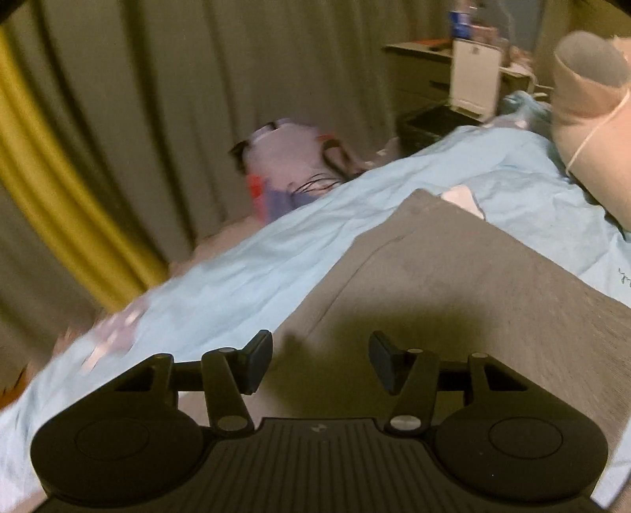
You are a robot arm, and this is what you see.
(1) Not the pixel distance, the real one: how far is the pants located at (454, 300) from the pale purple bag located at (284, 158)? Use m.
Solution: 0.608 metres
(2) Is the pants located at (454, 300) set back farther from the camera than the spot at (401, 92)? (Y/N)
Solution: N
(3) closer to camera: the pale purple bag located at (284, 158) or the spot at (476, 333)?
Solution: The spot at (476, 333)
